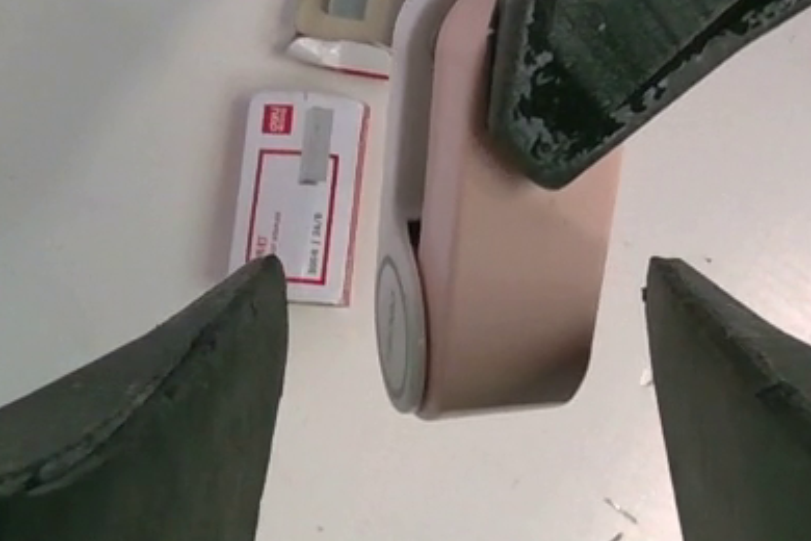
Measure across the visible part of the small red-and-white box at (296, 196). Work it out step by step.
True span ≈ 3.8 cm
Endpoints: (239, 190), (357, 203)
Apparent span = √((357 - 239)² + (203 - 190)²) = 119 px
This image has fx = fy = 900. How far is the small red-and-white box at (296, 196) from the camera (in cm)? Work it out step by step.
Depth = focal length × true span / apparent span = 900 × 3.8 / 119 = 28.7 cm
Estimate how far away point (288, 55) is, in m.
0.31
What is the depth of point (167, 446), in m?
0.09
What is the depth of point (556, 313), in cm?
11.9
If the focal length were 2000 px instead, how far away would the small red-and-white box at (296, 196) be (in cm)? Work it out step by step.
Depth = focal length × true span / apparent span = 2000 × 3.8 / 119 = 63.9 cm
